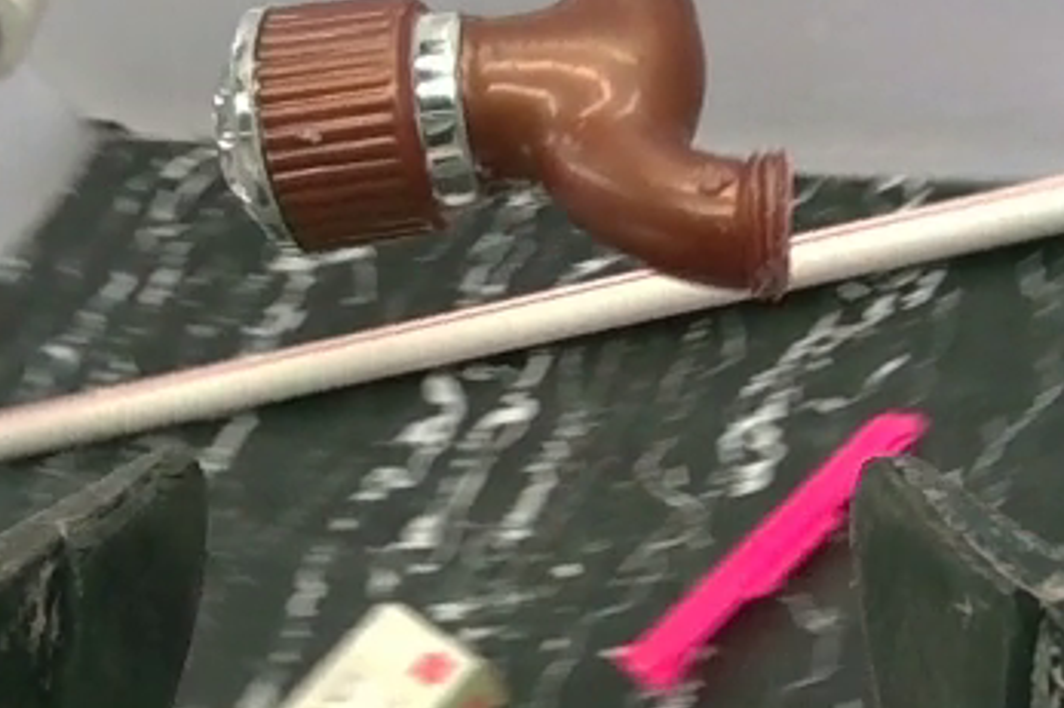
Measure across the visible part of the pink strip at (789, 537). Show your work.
Actual size ≈ 16.7 cm
Endpoints: (636, 678), (924, 416)
Size in pixels = √((924 − 636)² + (678 − 416)²) = 389 px
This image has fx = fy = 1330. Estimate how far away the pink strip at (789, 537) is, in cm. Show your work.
Depth = focal length × actual size / size in pixels = 1330 × 16.7 / 389 = 57.1 cm
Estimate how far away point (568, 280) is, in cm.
71.3
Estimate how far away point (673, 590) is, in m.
0.566
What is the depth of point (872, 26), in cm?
64.8
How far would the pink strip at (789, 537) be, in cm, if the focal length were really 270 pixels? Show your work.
Depth = focal length × actual size / size in pixels = 270 × 16.7 / 389 = 11.6 cm
